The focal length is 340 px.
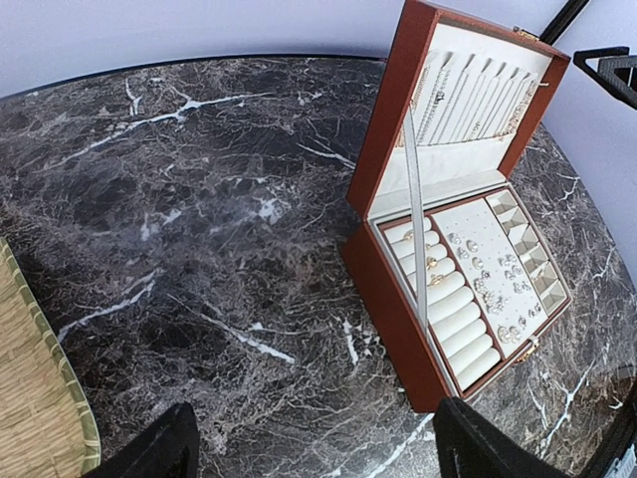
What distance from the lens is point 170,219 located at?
290 millimetres

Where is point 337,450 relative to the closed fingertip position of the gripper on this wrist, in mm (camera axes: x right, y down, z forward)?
(20, 117, 149)

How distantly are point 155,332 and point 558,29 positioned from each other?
0.974m

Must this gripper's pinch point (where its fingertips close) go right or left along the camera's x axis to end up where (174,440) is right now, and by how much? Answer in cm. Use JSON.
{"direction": "left", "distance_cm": 3.9}

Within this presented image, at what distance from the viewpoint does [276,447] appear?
231 mm

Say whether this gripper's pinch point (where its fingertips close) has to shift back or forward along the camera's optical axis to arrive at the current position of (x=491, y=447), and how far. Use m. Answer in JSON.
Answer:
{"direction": "back", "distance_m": 0.032}

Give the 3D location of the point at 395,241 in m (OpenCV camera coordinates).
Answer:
(0.070, 0.001, 0.274)

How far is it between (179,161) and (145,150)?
0.040 metres

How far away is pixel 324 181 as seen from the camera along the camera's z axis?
35.8 centimetres

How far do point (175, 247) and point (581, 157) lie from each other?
866mm

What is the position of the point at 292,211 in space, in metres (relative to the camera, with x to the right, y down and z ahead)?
(-0.017, -0.028, 0.330)

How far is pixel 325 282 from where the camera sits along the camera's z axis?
1.008 feet

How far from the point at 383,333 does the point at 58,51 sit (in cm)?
49.9

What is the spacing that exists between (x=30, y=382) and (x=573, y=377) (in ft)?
1.965

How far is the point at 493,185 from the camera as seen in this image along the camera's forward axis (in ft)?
1.156

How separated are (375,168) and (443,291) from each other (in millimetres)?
115

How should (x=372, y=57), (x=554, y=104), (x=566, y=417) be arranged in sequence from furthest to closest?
(x=554, y=104) → (x=372, y=57) → (x=566, y=417)

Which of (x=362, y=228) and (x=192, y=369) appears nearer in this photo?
(x=192, y=369)

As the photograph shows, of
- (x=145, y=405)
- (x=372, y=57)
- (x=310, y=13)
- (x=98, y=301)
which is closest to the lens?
(x=145, y=405)

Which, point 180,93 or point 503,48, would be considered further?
point 180,93

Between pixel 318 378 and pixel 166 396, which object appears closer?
pixel 166 396

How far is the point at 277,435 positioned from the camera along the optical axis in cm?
23.5

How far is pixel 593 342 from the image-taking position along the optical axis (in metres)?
0.385

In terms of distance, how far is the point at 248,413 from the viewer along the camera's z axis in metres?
0.238

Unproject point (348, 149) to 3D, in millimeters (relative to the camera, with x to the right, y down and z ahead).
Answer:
(45, -106, 391)

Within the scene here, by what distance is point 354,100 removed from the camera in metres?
0.440

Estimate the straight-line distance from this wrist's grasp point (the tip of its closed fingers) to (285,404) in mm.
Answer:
175
